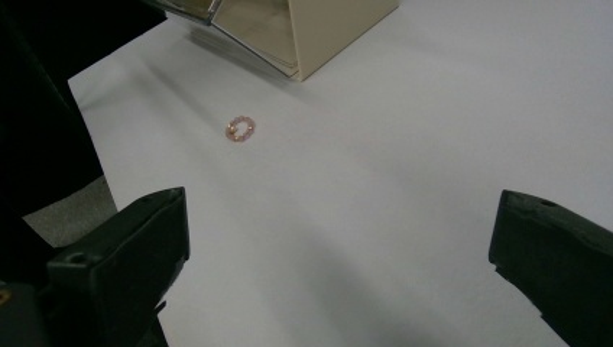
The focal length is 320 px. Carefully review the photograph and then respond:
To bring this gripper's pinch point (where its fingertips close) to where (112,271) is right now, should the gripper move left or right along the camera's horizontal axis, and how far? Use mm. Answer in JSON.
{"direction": "left", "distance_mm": 45}

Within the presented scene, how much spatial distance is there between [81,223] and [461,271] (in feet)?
5.158

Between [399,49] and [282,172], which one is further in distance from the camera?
[399,49]

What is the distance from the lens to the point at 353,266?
15.7 cm

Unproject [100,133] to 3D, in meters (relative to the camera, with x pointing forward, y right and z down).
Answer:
(0.333, -0.219, -0.042)

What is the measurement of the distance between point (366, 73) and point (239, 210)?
0.147 metres

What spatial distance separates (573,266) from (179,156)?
258mm

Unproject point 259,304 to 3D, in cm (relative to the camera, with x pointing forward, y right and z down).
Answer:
(16.1, -2.4, 6.7)

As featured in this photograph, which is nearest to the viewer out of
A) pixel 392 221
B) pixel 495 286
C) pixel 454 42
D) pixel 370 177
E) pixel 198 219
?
pixel 495 286

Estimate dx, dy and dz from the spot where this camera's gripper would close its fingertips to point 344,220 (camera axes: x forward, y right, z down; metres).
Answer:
(0.063, 0.013, 0.020)

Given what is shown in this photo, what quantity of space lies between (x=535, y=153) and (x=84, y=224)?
156.7cm

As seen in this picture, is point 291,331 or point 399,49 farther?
point 399,49

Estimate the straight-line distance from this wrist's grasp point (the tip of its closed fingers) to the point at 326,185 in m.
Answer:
0.082

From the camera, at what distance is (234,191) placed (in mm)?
217

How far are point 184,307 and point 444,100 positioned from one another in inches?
8.02

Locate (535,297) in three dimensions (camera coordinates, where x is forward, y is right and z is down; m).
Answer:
(0.074, 0.055, 0.029)

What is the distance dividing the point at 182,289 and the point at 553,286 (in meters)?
0.174

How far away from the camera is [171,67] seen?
0.383 metres

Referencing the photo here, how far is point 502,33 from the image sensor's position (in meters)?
0.231

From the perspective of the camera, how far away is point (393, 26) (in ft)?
0.920

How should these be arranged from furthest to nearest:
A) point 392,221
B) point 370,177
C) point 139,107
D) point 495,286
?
point 139,107 > point 370,177 > point 392,221 > point 495,286

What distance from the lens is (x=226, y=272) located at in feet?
0.587

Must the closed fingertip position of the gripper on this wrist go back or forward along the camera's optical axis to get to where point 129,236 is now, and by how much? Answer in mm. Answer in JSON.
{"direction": "back", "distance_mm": 49}

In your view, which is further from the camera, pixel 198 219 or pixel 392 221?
pixel 198 219

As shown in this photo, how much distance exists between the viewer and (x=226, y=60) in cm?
34.7

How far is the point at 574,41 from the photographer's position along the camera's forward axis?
20.4cm

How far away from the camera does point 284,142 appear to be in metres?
0.232
